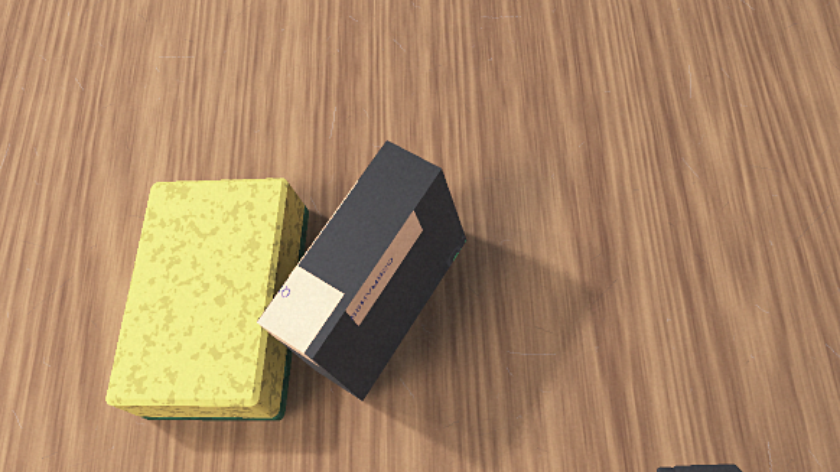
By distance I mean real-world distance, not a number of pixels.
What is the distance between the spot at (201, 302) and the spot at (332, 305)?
0.073 m
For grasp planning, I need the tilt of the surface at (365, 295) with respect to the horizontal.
89°
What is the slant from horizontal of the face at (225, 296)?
0°
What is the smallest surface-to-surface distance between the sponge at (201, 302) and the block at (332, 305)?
0.010 m
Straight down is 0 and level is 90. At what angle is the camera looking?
24°
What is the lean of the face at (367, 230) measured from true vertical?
90°
